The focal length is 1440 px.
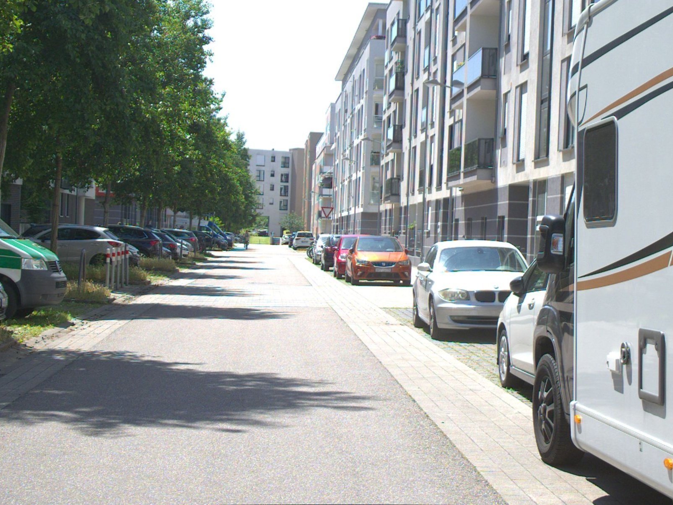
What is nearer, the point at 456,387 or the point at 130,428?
the point at 130,428

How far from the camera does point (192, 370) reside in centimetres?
1566

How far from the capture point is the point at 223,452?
32.1 feet

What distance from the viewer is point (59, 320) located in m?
22.2

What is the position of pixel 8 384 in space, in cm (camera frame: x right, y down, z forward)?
(-323, 129, 1417)

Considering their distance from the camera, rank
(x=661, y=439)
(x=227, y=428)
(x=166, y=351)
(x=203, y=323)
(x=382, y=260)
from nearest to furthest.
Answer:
(x=661, y=439), (x=227, y=428), (x=166, y=351), (x=203, y=323), (x=382, y=260)

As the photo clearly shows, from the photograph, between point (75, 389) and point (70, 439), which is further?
point (75, 389)

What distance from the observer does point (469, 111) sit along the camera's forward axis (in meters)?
55.2

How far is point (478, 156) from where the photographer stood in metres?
48.9

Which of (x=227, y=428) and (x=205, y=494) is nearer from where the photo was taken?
(x=205, y=494)

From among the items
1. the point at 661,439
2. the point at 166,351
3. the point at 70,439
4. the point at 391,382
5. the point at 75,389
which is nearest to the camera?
the point at 661,439

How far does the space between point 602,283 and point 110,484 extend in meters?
3.12

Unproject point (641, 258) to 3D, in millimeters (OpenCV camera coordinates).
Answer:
(1465, 28, 6928)

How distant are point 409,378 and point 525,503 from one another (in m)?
6.85

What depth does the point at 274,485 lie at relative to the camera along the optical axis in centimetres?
857

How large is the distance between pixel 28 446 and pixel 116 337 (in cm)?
991

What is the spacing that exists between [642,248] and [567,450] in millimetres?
2649

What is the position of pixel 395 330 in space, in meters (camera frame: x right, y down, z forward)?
(0.91, 1.20, 22.13)

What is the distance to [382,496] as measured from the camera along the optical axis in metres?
8.28

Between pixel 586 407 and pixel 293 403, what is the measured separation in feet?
16.0

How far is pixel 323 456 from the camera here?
382 inches

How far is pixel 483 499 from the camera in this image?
26.9ft

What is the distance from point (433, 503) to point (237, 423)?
347 centimetres
